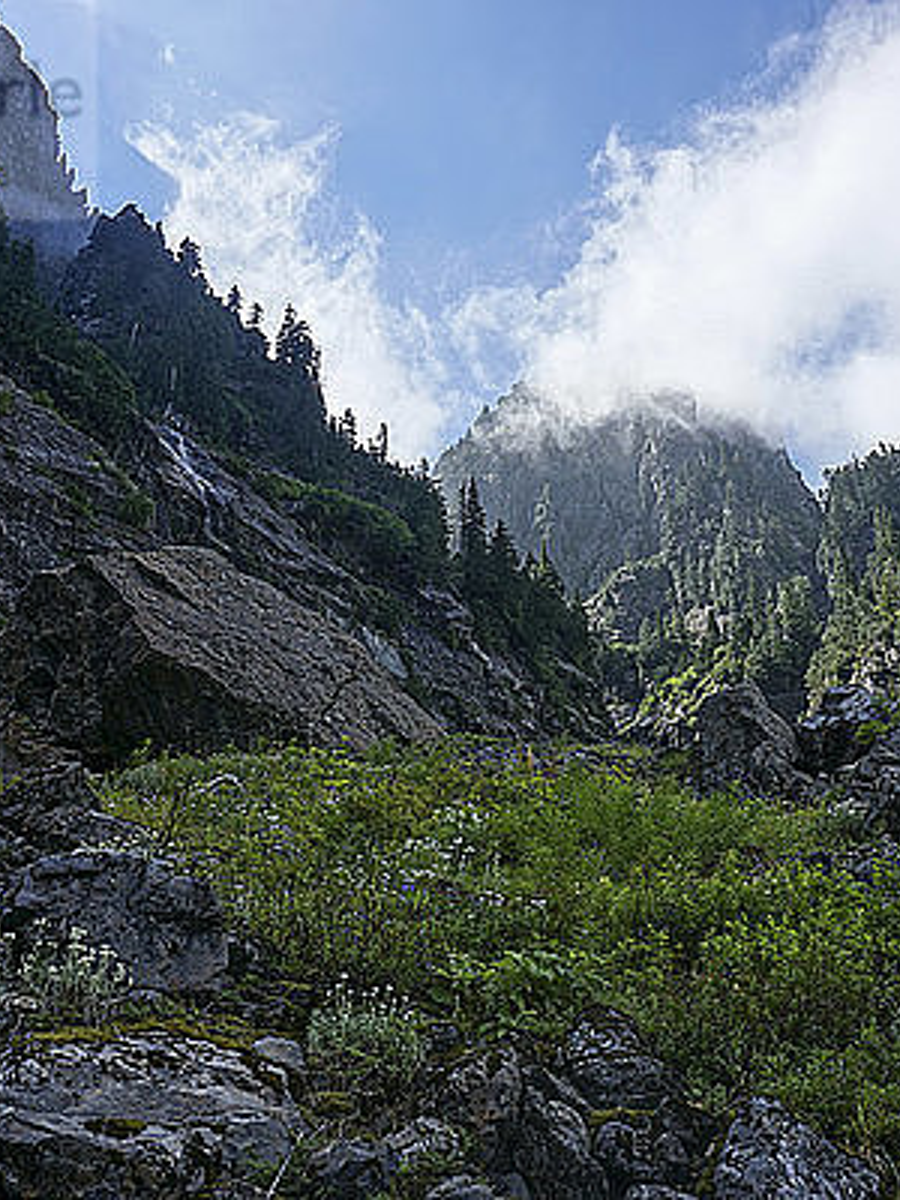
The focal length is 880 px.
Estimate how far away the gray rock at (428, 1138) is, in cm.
383.8
